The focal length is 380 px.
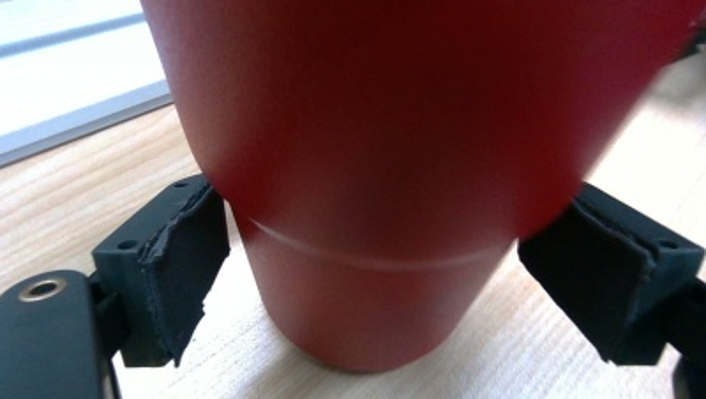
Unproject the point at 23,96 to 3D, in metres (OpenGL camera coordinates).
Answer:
(-0.160, 0.050, -0.181)

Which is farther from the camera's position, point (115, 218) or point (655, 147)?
point (655, 147)

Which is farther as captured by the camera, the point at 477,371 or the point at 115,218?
the point at 115,218

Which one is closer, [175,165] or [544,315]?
[544,315]

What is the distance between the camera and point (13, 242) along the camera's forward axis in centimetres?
13.6

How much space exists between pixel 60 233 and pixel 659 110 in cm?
30.8

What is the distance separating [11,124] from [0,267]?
7.6 centimetres

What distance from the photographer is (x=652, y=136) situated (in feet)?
0.679

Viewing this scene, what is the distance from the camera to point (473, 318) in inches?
5.02

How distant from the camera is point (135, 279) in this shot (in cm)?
6.6

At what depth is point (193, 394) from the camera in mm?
106

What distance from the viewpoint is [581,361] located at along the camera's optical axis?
12.0 cm

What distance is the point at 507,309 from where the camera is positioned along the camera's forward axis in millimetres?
131

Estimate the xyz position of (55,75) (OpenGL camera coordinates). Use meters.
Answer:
(-0.155, 0.065, -0.195)

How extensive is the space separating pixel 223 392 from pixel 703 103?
0.301 meters

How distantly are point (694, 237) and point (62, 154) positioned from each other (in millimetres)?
274

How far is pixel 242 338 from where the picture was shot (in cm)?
11.8
